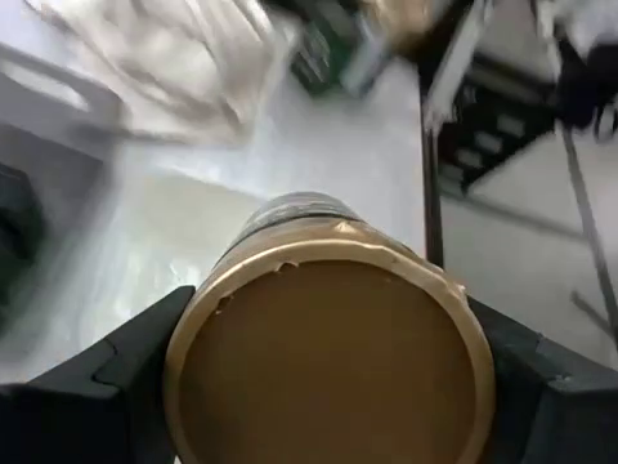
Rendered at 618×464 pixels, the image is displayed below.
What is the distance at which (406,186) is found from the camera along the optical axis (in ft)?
1.557

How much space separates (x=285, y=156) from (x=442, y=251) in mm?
193

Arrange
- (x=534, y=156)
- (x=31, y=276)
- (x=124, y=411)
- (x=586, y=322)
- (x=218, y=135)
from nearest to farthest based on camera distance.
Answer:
(x=124, y=411) < (x=31, y=276) < (x=218, y=135) < (x=586, y=322) < (x=534, y=156)

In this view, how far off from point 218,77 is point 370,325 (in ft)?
1.111

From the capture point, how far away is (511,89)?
61.8 centimetres

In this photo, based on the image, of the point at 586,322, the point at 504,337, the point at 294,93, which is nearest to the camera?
the point at 504,337

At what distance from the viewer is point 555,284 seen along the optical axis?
73.31 inches

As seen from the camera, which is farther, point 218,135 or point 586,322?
point 586,322

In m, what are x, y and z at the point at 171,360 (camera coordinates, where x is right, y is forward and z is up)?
(-0.025, 0.072, -0.023)

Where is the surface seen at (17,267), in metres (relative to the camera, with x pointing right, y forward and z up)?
(-0.188, 0.251, -0.023)

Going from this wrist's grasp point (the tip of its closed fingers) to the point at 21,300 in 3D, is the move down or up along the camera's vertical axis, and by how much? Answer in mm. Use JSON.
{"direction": "down", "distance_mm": 29}

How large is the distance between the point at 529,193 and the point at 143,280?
83.17 inches

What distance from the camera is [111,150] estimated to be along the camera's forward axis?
353 millimetres

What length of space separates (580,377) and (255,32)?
37.7 centimetres

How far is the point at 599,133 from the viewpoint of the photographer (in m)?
0.678

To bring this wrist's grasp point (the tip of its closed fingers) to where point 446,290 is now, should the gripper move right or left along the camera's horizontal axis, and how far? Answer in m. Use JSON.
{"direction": "right", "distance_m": 0.023}

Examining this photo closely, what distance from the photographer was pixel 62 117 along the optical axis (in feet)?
1.060

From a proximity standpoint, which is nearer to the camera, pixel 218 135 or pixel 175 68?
pixel 175 68

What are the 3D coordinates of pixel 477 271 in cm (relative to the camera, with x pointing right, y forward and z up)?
(66.2, 171.8, -15.7)

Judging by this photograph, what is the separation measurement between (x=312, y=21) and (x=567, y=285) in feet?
6.151

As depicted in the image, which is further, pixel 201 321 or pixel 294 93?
pixel 294 93

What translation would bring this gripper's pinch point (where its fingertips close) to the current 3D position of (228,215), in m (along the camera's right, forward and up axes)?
(-0.073, 0.262, 0.034)

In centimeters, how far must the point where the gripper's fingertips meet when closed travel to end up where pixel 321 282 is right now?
3.8

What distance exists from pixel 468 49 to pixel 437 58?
5.0 cm

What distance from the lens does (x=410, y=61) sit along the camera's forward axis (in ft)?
1.898

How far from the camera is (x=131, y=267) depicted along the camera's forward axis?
1.042 ft

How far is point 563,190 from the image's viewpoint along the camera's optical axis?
2182 mm
